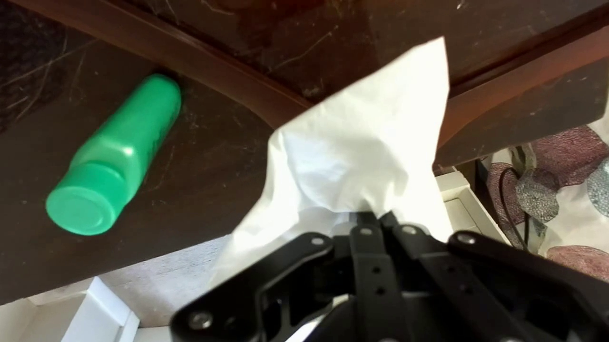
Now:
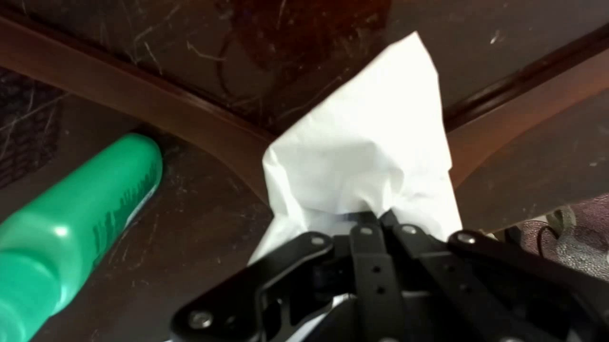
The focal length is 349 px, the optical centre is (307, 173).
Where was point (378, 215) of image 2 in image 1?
moved
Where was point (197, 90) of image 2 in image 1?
[209, 40]
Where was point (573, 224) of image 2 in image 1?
[533, 166]
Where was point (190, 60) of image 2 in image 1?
[203, 13]
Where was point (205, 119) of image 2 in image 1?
[216, 65]
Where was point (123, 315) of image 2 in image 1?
[145, 229]
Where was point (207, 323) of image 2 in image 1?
on the gripper
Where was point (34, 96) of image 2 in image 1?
[67, 40]
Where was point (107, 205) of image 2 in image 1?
[153, 135]
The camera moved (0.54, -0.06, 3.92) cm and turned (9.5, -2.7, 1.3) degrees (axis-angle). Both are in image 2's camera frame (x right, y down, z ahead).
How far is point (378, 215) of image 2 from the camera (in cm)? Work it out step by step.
In image 1: it moved, so can't triangulate
Estimated depth ≈ 14.1 cm
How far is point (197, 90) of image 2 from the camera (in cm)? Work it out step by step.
In image 1: (209, 40)
Lens distortion: small
With the camera's turn undone = (209, 40) rotated by (-9.5, 2.7, -1.3) degrees = (228, 106)
Parallax in x = 228 - 197 = 31 px
Pixels from centre = 228 - 307 = -79 px
Depth = (focal length * move right - pixels from centre * move ahead) / parallax = (349 * 0.54 - (-79) * 3.92) / 31 = (188.46 - (-309.68)) / 31 = 498.14 / 31 = 16.1 cm
